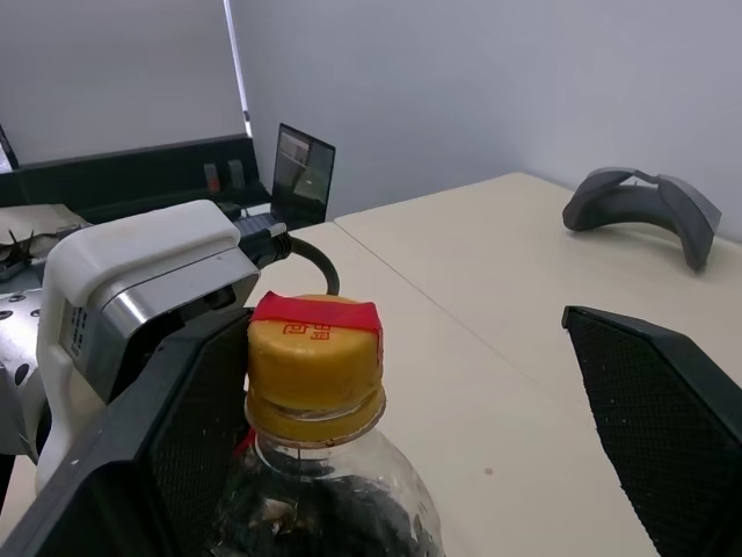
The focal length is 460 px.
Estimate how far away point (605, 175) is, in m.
0.548
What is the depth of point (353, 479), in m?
0.100
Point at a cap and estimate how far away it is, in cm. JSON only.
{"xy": [315, 391], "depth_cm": 8.7}
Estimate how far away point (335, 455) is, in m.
0.096
